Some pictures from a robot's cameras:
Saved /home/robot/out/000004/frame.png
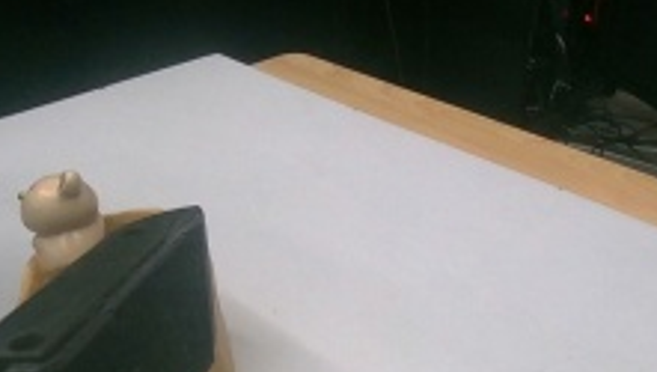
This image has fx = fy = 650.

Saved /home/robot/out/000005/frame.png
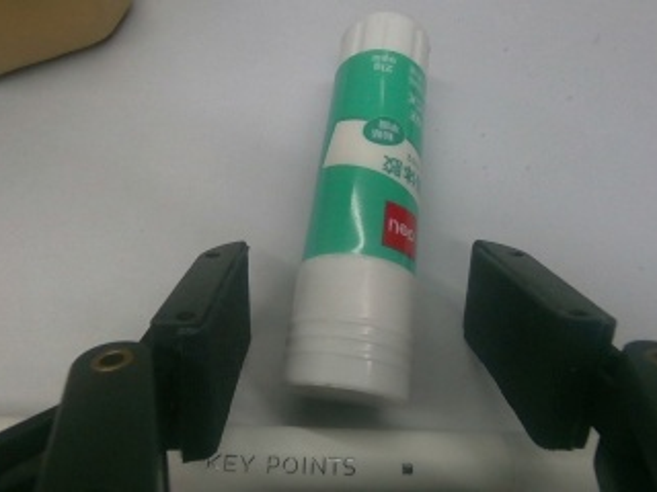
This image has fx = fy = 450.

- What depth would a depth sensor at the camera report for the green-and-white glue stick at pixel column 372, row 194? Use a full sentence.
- From the look of it, the green-and-white glue stick at pixel column 372, row 194 is 9.4 cm from the camera.
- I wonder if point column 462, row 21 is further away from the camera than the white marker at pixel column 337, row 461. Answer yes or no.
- yes
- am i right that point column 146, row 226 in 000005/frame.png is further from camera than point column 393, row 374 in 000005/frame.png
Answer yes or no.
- yes
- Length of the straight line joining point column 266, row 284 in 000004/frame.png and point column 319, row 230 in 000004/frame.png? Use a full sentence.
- Between point column 266, row 284 in 000004/frame.png and point column 319, row 230 in 000004/frame.png, the distance is 5.7 cm.
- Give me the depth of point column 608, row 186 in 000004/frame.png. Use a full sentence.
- Seen from the camera, point column 608, row 186 in 000004/frame.png lies at a depth of 46.9 cm.
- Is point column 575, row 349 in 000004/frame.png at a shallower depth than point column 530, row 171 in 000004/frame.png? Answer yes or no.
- yes
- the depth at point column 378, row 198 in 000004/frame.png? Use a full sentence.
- The distance between the camera and point column 378, row 198 in 000004/frame.png comes out to 43.8 cm.
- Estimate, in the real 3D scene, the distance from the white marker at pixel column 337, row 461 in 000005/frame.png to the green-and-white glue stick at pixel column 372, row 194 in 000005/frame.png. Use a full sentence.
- The straight-line distance between the white marker at pixel column 337, row 461 in 000005/frame.png and the green-and-white glue stick at pixel column 372, row 194 in 000005/frame.png is 5.3 cm.
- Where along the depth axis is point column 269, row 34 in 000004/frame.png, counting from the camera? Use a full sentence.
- The distance between the lens and point column 269, row 34 in 000004/frame.png is 141.0 cm.
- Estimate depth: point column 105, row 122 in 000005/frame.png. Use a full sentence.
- In camera coordinates, point column 105, row 122 in 000005/frame.png has a depth of 13.1 cm.
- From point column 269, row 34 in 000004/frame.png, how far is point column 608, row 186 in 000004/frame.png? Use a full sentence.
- Measured point to point, point column 269, row 34 in 000004/frame.png and point column 608, row 186 in 000004/frame.png are 104.9 cm apart.
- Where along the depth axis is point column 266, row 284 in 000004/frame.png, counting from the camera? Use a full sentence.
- The distance from the camera to point column 266, row 284 in 000004/frame.png is 36.6 cm.
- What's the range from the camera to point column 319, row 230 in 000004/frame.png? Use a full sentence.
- Measured from the camera, point column 319, row 230 in 000004/frame.png is 40.7 cm away.
